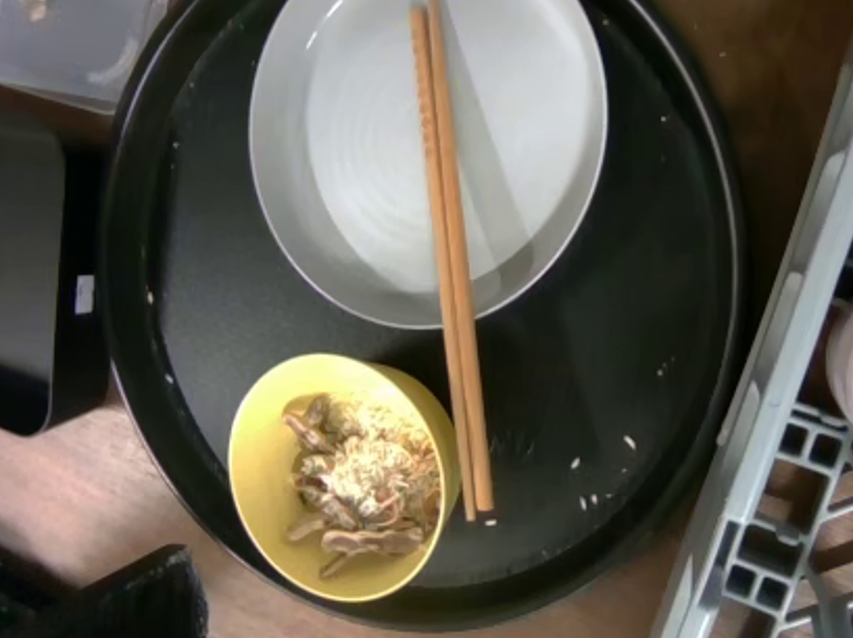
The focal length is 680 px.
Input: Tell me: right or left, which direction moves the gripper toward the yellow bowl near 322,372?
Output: left
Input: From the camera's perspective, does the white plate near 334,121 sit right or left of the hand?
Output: left
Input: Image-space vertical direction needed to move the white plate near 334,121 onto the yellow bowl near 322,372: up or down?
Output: down
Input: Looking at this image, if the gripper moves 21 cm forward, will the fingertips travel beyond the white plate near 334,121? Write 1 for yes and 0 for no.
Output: 0
